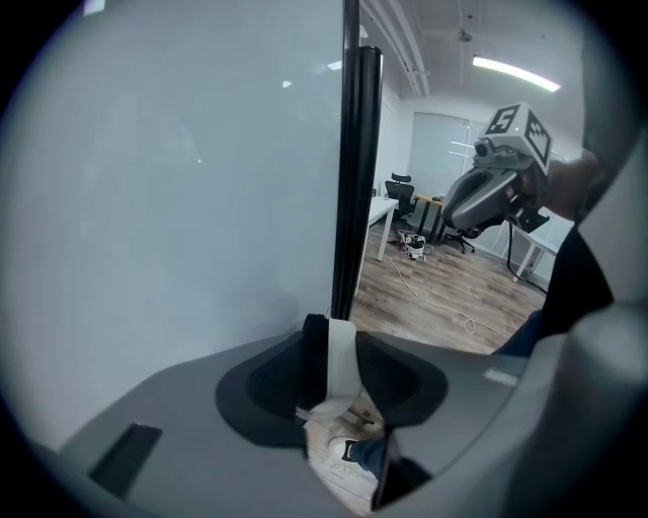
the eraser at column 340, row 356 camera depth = 9.5 centimeters.
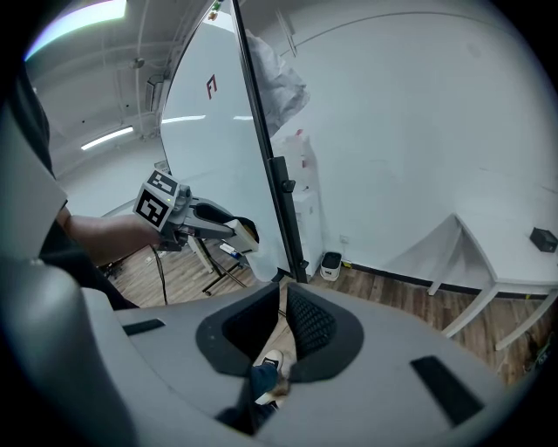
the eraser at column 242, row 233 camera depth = 29.4 centimeters.
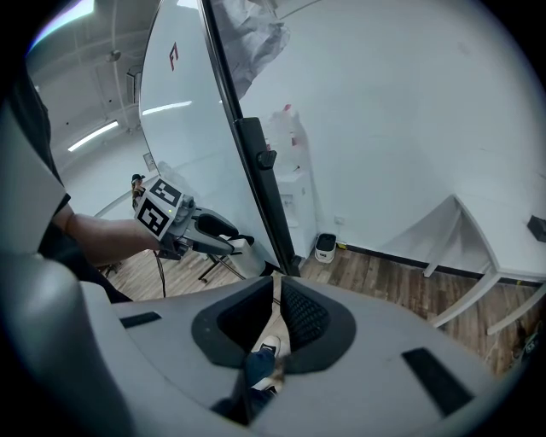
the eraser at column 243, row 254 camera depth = 27.4 centimeters.
